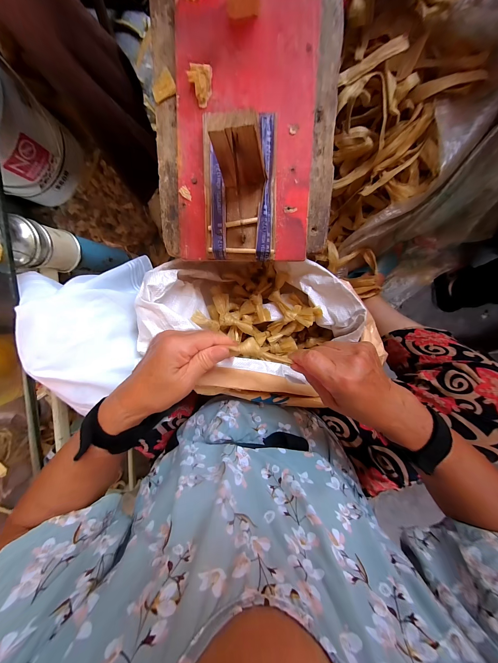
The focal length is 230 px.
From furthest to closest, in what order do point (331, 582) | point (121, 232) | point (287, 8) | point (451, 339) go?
point (121, 232)
point (451, 339)
point (287, 8)
point (331, 582)

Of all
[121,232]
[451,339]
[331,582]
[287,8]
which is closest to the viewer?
[331,582]

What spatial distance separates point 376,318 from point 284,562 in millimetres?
518

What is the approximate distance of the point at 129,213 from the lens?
66.0cm

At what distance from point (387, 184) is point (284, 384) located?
0.511 meters

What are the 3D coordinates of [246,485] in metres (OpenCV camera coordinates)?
(-0.003, 0.180, 0.264)

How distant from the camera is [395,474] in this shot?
0.370 meters

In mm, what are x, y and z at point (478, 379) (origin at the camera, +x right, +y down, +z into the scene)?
(351, 73, 345)

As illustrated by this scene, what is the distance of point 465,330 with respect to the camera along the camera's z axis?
68.2cm

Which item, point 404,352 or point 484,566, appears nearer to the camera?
point 484,566

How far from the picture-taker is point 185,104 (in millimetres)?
277

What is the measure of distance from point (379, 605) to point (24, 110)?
948mm

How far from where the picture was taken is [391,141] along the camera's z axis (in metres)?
0.483

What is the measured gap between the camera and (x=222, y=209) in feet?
0.897

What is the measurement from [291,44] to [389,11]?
1.451 feet

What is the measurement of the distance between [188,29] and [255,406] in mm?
489

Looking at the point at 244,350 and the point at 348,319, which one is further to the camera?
the point at 348,319

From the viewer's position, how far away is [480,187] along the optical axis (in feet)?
1.492

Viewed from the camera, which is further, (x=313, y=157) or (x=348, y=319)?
(x=348, y=319)

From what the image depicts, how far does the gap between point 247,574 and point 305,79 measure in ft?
1.625

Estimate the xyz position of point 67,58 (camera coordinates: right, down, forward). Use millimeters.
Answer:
(-252, -379, 314)

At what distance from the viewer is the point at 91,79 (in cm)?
34.5

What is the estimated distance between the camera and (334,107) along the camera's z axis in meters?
0.275
